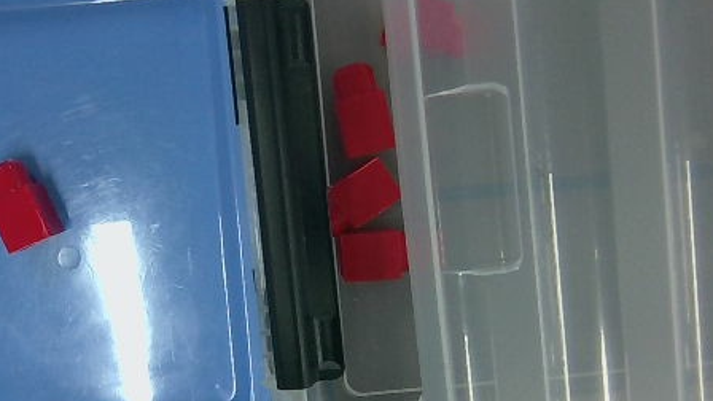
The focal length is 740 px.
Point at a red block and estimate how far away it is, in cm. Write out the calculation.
Pixel: (23, 212)
Endpoints: (0, 163), (37, 242)
Span in pixels = sqrt((37 - 0)^2 + (242 - 163)^2) = 87 px
Actual span ≈ 5.8 cm
Distance from the camera = focal length * actual span / span in pixels = 740 * 5.8 / 87 = 49.3 cm
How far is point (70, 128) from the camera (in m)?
0.503
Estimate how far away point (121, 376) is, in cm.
52.0
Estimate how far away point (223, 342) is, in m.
0.516
